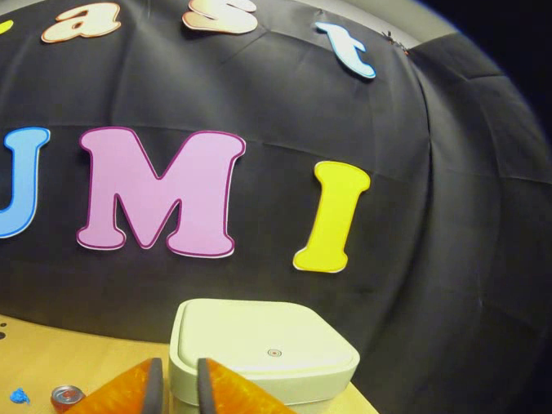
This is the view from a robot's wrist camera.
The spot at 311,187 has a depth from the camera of 23.6 in.
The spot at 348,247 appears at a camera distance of 25.6 in.
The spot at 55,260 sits 17.2 in from the camera.
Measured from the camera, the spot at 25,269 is 16.0 in away.
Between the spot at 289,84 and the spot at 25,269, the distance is 32.8 in.
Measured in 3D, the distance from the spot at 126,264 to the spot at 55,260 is 7.3 in.
